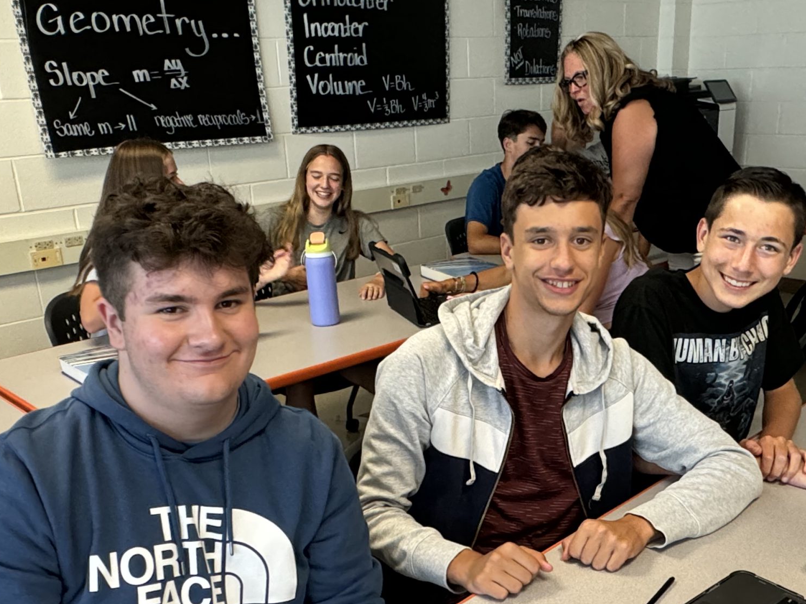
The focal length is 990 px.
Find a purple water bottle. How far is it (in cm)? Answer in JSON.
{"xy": [322, 281], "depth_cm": 225.2}
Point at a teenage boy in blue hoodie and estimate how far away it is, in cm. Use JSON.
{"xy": [144, 552], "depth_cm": 102.6}
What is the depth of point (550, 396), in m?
1.407
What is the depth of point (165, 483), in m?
1.039
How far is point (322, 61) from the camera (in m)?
3.293
